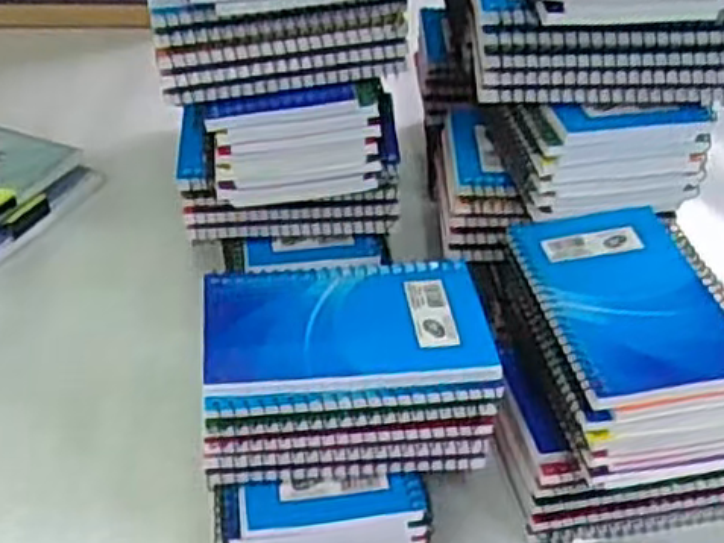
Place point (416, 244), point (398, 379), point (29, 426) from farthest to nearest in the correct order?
1. point (416, 244)
2. point (29, 426)
3. point (398, 379)

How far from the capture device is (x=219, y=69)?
510 millimetres

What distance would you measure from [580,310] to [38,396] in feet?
1.064

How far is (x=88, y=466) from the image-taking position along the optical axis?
542 mm

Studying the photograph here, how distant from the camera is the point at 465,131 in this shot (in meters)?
0.594

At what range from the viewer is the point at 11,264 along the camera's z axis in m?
0.682

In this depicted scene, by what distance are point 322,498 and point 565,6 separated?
0.251m

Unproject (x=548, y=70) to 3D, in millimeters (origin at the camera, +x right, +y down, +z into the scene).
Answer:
(94, -101, 493)

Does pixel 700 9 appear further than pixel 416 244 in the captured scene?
No

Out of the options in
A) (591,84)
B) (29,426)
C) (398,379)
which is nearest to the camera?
(398,379)

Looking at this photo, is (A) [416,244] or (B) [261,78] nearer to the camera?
(B) [261,78]

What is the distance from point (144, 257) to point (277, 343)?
27.1 centimetres

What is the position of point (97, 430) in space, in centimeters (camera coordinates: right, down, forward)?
(-15.1, 9.1, 56.3)

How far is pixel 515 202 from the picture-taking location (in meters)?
0.550

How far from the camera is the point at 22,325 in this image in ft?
2.092

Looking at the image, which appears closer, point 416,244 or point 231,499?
point 231,499

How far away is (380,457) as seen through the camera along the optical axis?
450mm

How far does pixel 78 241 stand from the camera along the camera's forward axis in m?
0.700

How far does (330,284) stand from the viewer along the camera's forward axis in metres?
0.479

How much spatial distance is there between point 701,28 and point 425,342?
20.3 cm

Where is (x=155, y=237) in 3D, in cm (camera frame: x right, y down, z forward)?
(-14.6, -2.4, 69.9)

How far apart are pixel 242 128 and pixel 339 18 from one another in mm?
77

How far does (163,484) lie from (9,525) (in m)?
0.080
